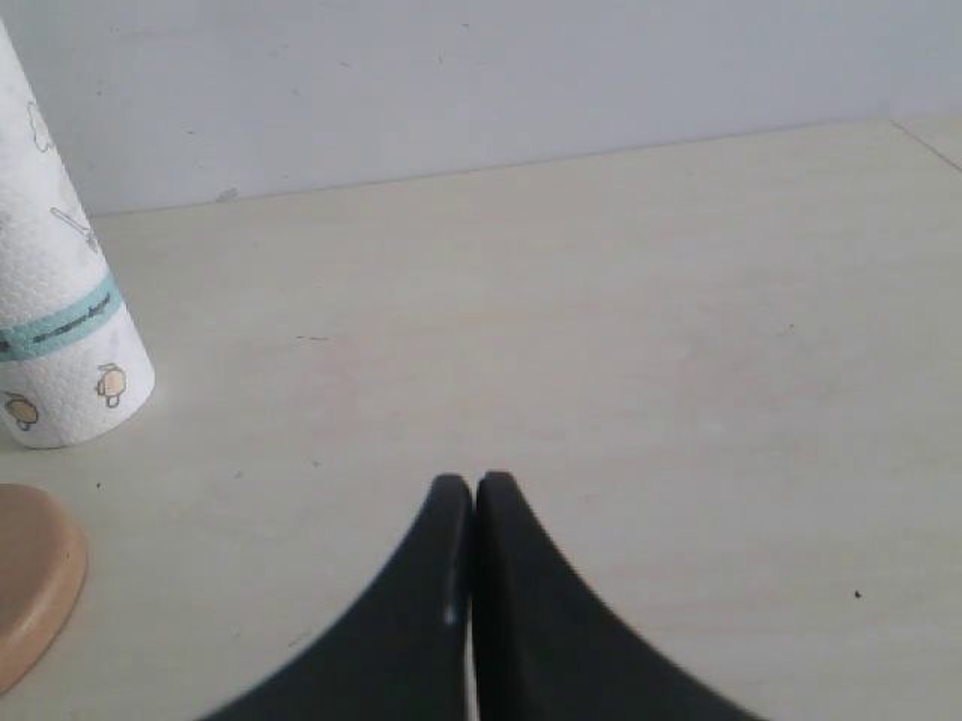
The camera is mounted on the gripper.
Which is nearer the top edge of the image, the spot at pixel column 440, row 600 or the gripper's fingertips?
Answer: The gripper's fingertips
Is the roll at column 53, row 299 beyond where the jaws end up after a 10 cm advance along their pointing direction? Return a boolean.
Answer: True
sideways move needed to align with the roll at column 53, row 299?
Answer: Left 21.3 cm
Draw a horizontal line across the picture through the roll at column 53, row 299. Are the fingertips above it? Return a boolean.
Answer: False
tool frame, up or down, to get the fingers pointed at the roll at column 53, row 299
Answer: Down
